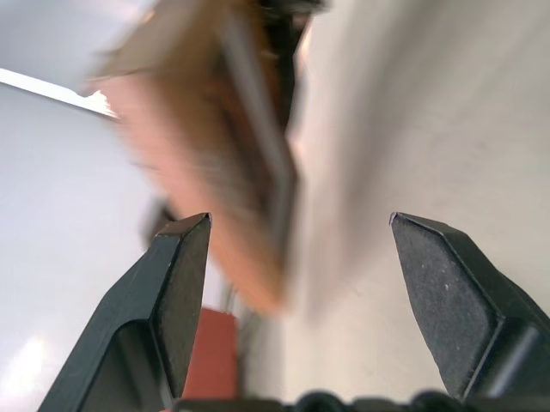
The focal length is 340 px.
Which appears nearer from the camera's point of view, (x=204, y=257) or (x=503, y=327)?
(x=503, y=327)

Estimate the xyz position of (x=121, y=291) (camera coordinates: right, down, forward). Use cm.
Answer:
(-3.0, 1.6, 6.6)

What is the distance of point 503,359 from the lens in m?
0.06

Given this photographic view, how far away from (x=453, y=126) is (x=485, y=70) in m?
0.03

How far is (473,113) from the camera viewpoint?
137mm

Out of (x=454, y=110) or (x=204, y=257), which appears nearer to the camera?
(x=204, y=257)

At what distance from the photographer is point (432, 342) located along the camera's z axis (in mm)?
80

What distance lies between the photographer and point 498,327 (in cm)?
6.0

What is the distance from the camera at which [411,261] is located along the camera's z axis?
0.308 ft

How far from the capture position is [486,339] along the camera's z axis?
0.06m

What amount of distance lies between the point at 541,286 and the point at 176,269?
0.09m

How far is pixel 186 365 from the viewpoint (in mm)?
77

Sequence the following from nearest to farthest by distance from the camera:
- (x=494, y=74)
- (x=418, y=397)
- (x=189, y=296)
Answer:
1. (x=418, y=397)
2. (x=189, y=296)
3. (x=494, y=74)

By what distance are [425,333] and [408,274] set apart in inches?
0.66

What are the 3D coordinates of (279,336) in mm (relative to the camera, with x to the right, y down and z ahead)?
(4, 110, 288)

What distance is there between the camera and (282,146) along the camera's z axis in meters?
0.21

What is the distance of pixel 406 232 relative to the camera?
9.7cm

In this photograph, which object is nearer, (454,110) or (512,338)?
(512,338)

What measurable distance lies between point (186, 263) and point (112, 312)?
19 millimetres

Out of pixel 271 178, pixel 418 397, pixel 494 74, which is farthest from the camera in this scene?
pixel 271 178

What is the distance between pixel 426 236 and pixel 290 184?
144mm

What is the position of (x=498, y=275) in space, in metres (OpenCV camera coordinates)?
(0.045, 0.014, 0.067)
